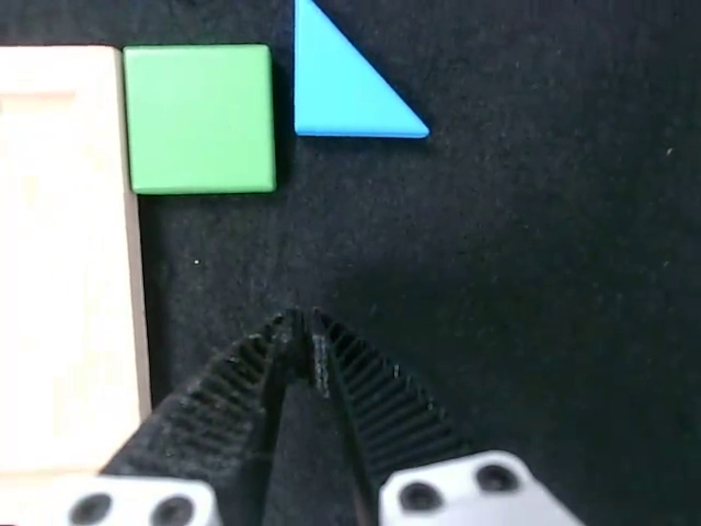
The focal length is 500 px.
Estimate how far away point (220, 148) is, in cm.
12.6
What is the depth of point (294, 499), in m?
0.143
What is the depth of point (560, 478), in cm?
14.6
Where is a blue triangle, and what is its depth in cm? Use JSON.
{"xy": [344, 99], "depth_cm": 12.6}
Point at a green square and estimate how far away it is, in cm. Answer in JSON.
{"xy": [200, 126], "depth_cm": 12.5}
